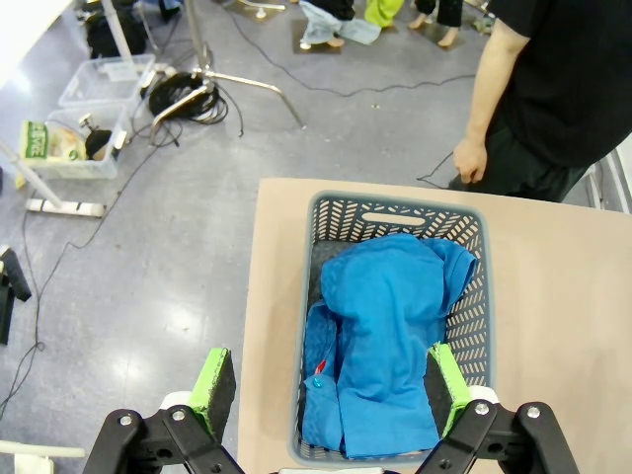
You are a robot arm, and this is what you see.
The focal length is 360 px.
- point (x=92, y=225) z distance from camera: 1.40 m.
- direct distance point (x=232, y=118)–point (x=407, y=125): 0.87 m.
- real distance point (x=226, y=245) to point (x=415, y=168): 0.92 m.
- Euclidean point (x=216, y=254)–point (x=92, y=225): 0.62 m.
